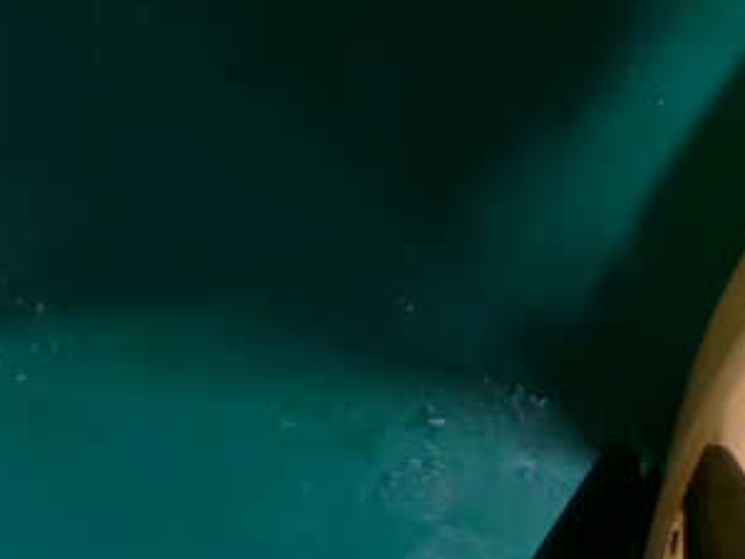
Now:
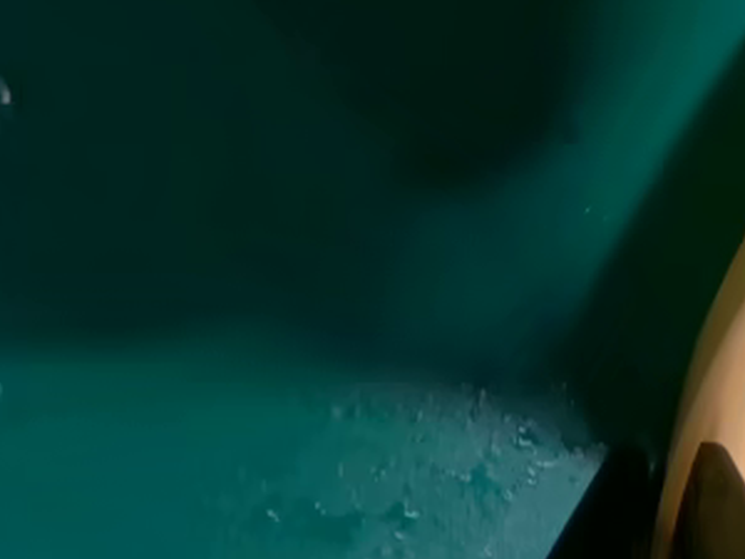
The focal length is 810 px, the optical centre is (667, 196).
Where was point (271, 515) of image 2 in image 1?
[288, 424]
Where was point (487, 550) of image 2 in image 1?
[523, 458]
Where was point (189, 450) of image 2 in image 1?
[191, 354]
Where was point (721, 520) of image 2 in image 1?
on the gripper
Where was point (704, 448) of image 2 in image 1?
on the gripper
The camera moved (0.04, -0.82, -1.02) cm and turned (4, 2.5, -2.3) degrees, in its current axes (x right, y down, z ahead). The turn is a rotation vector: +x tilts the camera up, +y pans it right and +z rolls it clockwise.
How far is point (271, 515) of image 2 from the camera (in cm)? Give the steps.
Same point in image 1: (288, 424)
Lens distortion: small
Corrected for the turn = (288, 424) rotated by (-4, -2.5, 2.3) degrees = (224, 475)
Parallax in x = 224 − 271 = -47 px
Pixels from centre = 224 − 667 = -443 px
Depth = (focal length × move right − pixels from centre × move ahead) / parallax = (810 × 0.04 − (-443) × (-1.02)) / (-47) = (32.4 − 451.86) / (-47) = -419.46 / (-47) = 8.9 cm
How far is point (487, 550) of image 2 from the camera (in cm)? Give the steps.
Same point in image 1: (523, 458)
Lens distortion: small
Corrected for the turn = (523, 458) rotated by (-4, -2.5, 2.3) degrees = (470, 518)
Parallax in y = 518 − 550 = -32 px
Pixels from centre = 518 − 196 = 322 px
Depth = (focal length × move down − pixels from centre × move ahead) / parallax = (810 × (-0.82) − 322 × (-1.02)) / (-32) = (-664.2 − (-328.44)) / (-32) = -335.76 / (-32) = 10.5 cm
